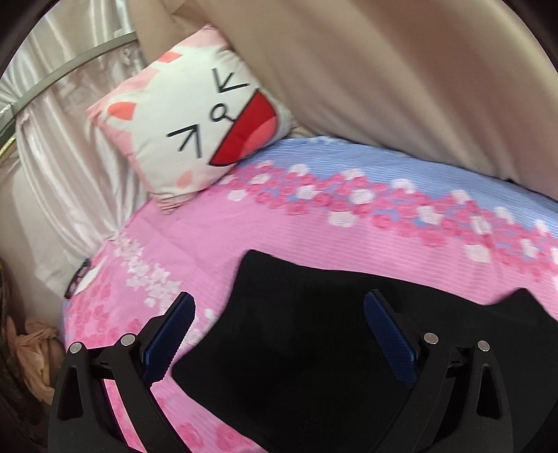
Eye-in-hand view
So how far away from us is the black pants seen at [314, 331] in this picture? It's roughly 163 mm from the lens.
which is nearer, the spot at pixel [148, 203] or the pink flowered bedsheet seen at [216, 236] The pink flowered bedsheet seen at [216, 236] is closer.
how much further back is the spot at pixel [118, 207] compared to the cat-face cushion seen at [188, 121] Estimated 103 mm.
